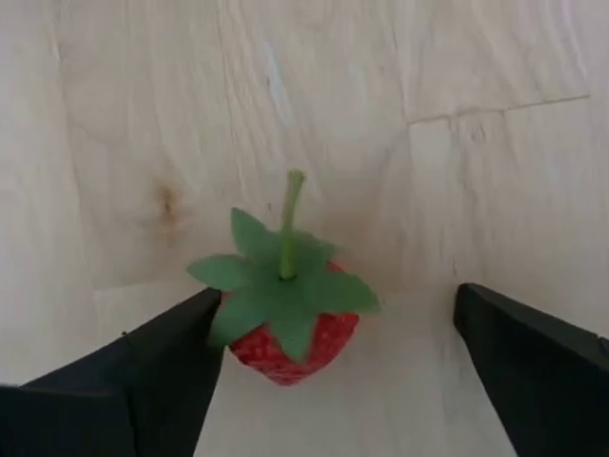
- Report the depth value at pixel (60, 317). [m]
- About 0.124 m.
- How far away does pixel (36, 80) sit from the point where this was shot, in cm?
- About 12.1 cm.
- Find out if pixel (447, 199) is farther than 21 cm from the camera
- Nope.
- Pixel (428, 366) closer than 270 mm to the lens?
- Yep.
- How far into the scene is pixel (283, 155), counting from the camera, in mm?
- About 116 mm.
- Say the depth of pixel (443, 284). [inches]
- About 4.4 in.
